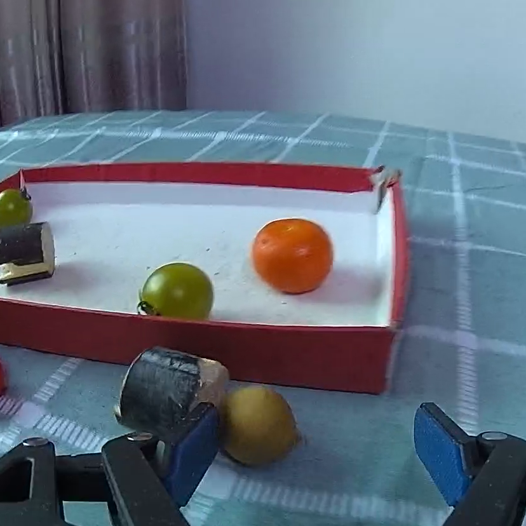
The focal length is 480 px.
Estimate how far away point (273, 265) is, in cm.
24.8
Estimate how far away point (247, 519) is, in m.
0.145
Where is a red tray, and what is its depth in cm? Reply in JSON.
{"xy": [119, 220], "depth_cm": 33.2}
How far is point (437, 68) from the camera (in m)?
1.002
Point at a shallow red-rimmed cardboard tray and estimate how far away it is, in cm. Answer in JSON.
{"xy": [345, 358], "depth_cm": 18.7}
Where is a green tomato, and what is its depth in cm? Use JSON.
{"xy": [176, 289], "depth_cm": 21.1}
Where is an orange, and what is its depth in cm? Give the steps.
Location: (292, 252)
Edge pixels: (251, 256), (333, 256)
Apparent span = 333 − 251 = 82 px
True span ≈ 4.4 cm
Depth = focal length × true span / apparent span = 480 × 4.4 / 82 = 25.8 cm
